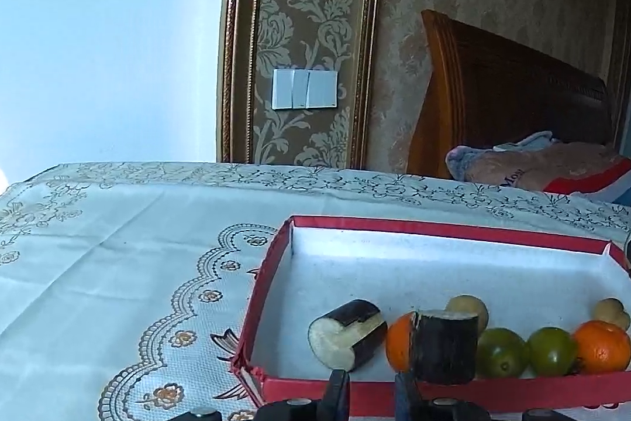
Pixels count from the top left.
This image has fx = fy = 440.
Operator: Width of the dark eggplant chunk at (x=345, y=339) greater than 0.019 metres? Return a boolean.
Robot: true
Operator: What's the range from the camera to the dark eggplant chunk at (x=345, y=339)? Reply in plain English.
Robot: It's about 0.237 metres away.
Operator: I want the one farther from the camera, the orange at (x=604, y=346) or the red-rimmed white tray. Reply in plain English.
Robot: the red-rimmed white tray
Operator: What's the as-the-crow-flies distance from the orange at (x=604, y=346) to the dark eggplant chunk at (x=345, y=339)? Reply in plain English.
Robot: approx 0.162 metres
